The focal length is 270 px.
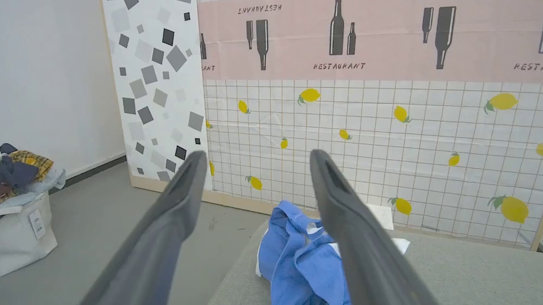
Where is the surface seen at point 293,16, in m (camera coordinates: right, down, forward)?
(0.078, -0.468, 0.890)

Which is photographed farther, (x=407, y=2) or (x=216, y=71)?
(x=216, y=71)

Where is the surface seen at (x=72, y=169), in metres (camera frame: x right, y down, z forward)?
(-1.157, 0.103, 1.447)

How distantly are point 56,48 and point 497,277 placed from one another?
6.004 ft

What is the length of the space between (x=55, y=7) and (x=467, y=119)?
1.86 metres

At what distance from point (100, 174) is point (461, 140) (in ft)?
6.11

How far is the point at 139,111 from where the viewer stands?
123.1cm

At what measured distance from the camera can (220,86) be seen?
1.06m

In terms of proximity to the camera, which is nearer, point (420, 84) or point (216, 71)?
point (420, 84)

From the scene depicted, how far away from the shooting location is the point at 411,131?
91.1cm

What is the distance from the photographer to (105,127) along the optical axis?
159.5 cm

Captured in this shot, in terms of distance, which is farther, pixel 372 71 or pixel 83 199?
pixel 83 199

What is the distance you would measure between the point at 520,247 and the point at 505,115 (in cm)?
46.6

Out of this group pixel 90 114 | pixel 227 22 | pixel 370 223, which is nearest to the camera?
pixel 370 223

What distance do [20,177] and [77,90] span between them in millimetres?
734

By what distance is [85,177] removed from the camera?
1.53 metres

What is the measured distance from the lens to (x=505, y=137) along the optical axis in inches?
32.84

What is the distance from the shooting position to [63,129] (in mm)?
1351

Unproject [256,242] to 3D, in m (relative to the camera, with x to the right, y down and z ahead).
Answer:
(-0.030, 0.178, 0.528)

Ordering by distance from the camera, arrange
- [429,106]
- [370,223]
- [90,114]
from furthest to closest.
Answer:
[90,114]
[429,106]
[370,223]

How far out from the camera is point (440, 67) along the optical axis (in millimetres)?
826

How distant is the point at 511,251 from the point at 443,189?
49.6cm

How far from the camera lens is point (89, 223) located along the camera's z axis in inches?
44.92
